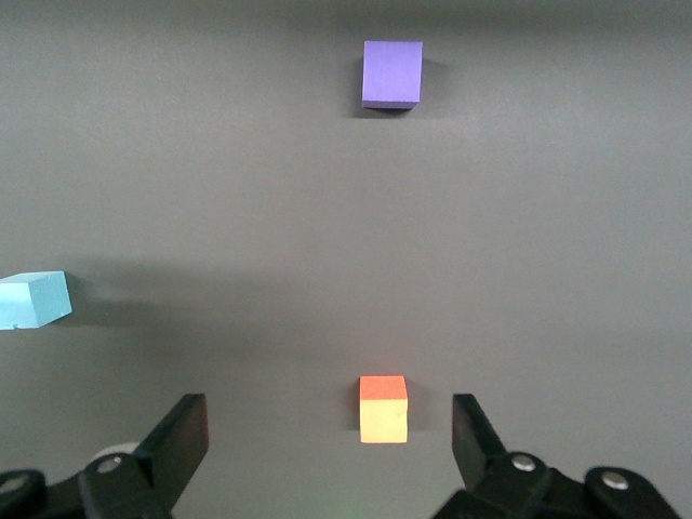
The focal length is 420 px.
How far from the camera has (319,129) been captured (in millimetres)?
514

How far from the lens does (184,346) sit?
58.4cm

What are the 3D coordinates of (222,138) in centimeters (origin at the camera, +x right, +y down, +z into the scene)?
(-15.8, -15.2, 52.0)

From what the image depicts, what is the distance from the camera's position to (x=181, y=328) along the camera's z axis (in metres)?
0.578

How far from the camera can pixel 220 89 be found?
0.507 meters

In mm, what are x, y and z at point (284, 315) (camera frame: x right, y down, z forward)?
(-87, 73, 569)

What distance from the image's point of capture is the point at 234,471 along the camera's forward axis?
2.059ft

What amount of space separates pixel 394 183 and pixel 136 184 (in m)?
0.330

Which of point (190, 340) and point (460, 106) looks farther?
point (190, 340)

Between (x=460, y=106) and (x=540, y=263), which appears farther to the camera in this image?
(x=540, y=263)

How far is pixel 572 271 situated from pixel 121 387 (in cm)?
64.7

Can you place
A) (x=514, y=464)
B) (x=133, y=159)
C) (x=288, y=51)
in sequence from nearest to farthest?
(x=514, y=464)
(x=288, y=51)
(x=133, y=159)

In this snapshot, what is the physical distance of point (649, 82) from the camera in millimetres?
491

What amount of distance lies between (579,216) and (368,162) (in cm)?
27.6

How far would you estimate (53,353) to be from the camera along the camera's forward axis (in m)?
0.594

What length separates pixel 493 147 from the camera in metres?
0.512

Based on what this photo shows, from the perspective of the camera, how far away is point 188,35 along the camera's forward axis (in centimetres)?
49.5

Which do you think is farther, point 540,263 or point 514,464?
point 540,263

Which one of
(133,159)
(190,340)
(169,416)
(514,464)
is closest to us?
(514,464)

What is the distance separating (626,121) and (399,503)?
0.610 meters

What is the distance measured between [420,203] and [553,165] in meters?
0.169

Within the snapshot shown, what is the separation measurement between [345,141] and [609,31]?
0.330 meters

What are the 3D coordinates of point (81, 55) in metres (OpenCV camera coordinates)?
(-0.325, -0.250, 0.504)
